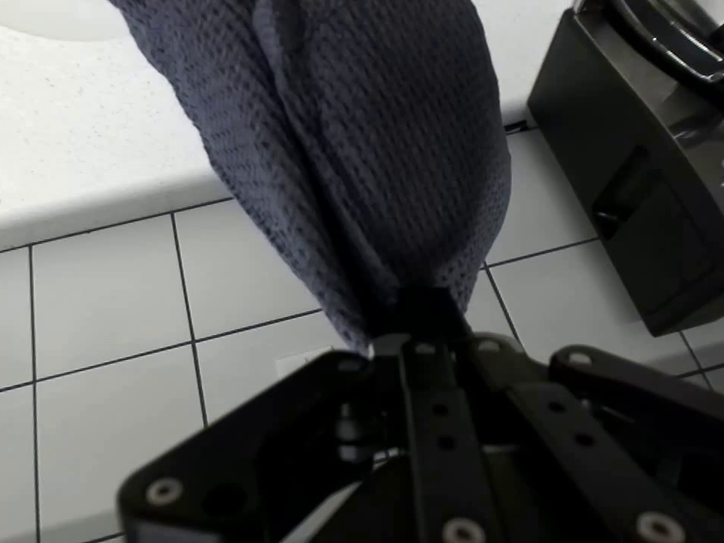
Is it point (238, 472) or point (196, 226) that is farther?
point (196, 226)

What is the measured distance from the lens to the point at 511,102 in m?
0.787

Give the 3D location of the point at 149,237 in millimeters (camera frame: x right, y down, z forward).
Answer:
(-300, -47, 758)

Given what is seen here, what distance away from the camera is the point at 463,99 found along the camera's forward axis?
0.153m

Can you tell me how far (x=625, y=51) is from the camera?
1.972 feet

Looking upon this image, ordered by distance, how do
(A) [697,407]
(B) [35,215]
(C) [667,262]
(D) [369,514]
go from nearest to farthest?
(D) [369,514] → (A) [697,407] → (C) [667,262] → (B) [35,215]

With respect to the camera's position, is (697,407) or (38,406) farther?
(38,406)

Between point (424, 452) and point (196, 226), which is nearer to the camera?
point (424, 452)

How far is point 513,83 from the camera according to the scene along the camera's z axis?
75.0 cm

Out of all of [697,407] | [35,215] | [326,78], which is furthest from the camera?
[35,215]

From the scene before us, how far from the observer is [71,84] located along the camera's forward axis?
1.764ft

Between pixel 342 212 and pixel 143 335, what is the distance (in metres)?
0.624

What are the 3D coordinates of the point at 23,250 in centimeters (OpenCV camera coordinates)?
(-47.7, -3.0, 74.5)

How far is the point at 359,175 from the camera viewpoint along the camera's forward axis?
0.481ft

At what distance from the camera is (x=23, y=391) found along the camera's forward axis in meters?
0.665

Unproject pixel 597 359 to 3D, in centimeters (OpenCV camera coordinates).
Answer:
(5.1, 1.9, 12.3)

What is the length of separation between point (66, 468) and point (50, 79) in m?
0.438

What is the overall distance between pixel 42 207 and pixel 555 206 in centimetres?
69.5

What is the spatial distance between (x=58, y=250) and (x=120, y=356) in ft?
0.624

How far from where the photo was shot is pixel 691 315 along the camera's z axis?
61.5 cm

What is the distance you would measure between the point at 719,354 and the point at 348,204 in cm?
71.9

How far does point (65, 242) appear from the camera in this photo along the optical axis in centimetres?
75.2

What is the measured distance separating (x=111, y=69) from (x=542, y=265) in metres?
0.574
